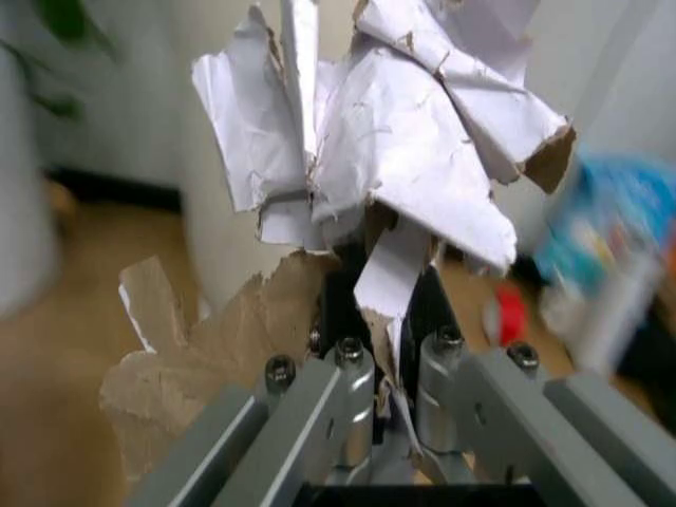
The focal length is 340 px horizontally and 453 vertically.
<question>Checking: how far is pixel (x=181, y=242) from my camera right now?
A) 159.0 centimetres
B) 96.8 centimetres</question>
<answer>B)</answer>
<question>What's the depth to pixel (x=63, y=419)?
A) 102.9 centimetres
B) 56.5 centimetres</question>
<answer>B)</answer>
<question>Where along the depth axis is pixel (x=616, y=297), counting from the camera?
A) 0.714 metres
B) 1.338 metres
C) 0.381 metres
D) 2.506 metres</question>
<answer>A)</answer>
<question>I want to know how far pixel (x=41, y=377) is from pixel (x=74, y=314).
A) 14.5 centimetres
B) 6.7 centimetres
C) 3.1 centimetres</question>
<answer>A)</answer>
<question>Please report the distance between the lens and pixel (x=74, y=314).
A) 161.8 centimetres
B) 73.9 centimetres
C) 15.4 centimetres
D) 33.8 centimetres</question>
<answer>B)</answer>
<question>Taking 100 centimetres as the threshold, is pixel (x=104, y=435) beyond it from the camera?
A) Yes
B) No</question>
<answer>B)</answer>
